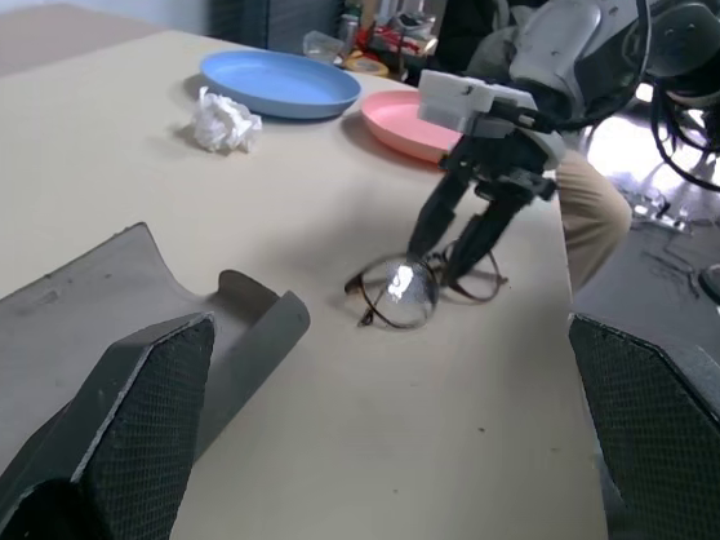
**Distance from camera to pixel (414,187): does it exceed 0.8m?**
No.

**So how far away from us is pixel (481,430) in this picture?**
About 0.257m.

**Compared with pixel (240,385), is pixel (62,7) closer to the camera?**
No.

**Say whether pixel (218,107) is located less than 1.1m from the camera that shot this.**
Yes.

